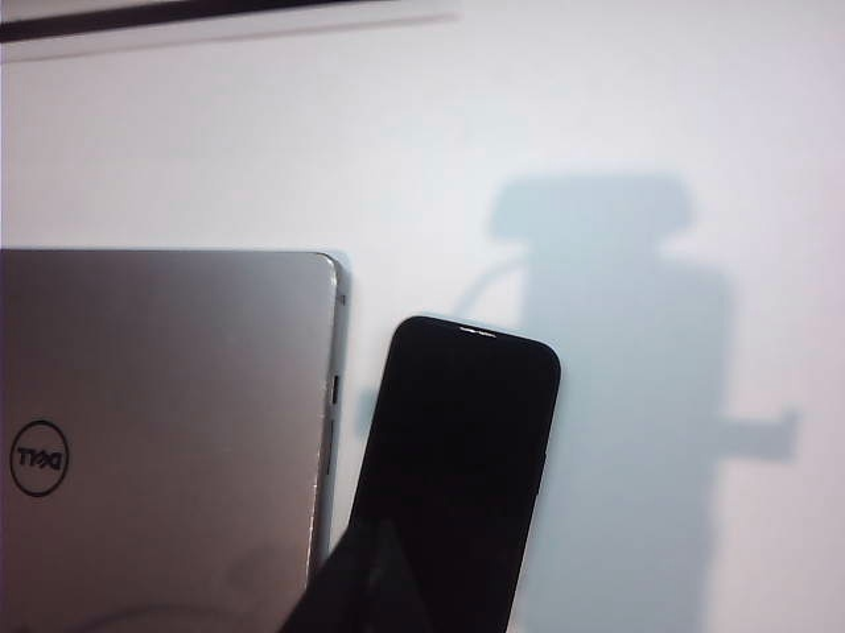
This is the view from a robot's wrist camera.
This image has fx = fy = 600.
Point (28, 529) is 23 mm above the table.
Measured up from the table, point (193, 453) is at 21 mm.
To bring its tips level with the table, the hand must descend 180 mm.
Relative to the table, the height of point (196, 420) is 20 mm.
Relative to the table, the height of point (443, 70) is 0 mm.
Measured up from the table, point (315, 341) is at 19 mm.
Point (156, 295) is 20 mm above the table.
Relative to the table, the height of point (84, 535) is 22 mm.
